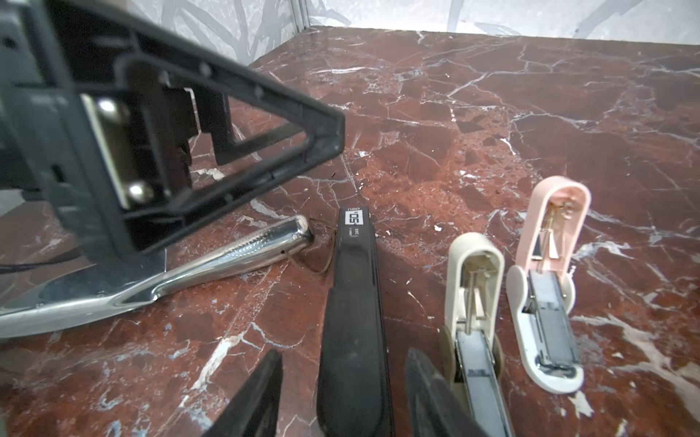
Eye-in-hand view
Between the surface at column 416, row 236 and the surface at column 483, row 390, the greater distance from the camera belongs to the surface at column 416, row 236.
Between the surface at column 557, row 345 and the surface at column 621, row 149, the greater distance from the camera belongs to the surface at column 621, row 149.
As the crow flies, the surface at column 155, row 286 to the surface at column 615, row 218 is 14.9 inches.
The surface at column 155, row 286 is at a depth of 8.1 inches.
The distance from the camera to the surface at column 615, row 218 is 7.7 inches.
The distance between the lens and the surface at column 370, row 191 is 9.9 inches.
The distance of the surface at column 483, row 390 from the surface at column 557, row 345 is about 2.0 inches.
